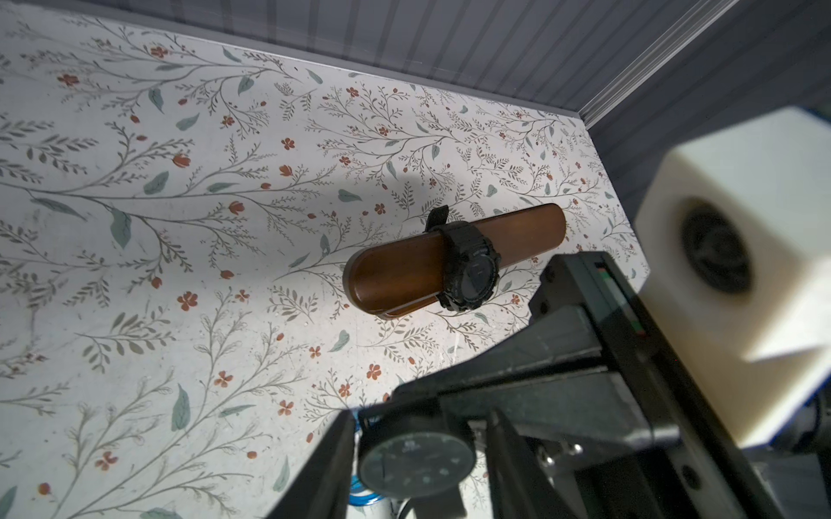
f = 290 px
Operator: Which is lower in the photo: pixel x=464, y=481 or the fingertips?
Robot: pixel x=464, y=481
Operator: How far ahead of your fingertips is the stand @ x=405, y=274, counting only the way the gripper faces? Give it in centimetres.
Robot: 11.8 cm
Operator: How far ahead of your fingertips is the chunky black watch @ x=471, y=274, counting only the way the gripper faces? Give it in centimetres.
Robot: 13.0 cm
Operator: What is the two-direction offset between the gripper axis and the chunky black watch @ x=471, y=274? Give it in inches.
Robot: right by 1.7 in, down by 0.9 in
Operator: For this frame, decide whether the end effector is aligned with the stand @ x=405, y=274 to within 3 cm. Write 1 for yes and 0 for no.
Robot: 1
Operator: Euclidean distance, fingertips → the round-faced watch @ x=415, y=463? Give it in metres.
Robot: 0.010 m
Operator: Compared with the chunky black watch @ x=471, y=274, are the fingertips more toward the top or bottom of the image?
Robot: bottom
